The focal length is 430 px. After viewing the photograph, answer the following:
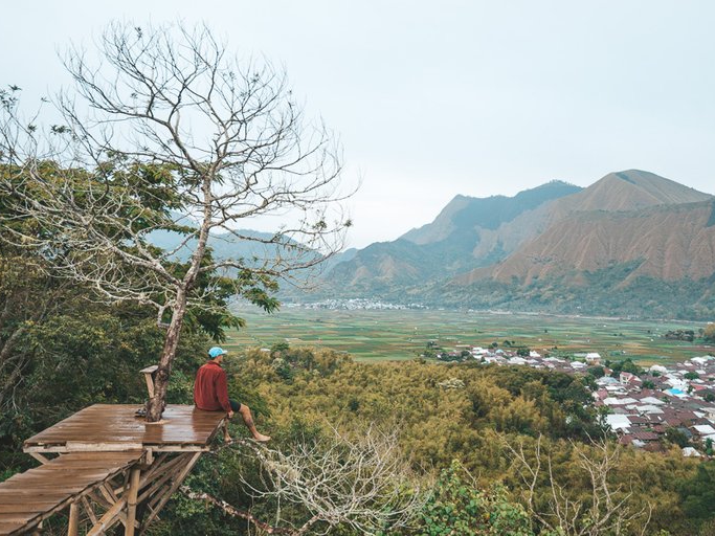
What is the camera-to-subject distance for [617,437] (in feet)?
68.9

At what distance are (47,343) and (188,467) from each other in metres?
4.76

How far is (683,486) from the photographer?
44.8 ft

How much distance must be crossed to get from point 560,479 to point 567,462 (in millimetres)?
957

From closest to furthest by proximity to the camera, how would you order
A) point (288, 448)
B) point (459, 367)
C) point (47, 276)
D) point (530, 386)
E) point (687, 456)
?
point (47, 276)
point (288, 448)
point (687, 456)
point (530, 386)
point (459, 367)

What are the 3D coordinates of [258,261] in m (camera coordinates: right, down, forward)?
(-1.30, -0.09, 5.68)

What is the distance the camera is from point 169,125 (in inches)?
185

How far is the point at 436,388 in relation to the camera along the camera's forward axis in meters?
22.9

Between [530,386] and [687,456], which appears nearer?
[687,456]

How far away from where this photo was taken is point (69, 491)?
114 inches

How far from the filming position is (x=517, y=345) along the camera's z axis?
192 feet

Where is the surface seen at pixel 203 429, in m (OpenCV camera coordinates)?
(-1.48, 1.57, 4.21)

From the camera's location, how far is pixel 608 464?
7.49m

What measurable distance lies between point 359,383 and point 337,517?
1781 centimetres

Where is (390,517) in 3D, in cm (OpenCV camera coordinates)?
(58, 425, 729)

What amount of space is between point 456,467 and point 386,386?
611 inches

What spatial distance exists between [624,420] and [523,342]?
132 ft

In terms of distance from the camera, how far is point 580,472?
14263 millimetres

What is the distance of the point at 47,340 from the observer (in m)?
7.46

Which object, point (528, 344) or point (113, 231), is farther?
point (528, 344)

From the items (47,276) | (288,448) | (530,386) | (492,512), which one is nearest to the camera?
(492,512)

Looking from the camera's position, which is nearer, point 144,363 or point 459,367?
point 144,363

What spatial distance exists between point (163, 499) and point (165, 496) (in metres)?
0.04
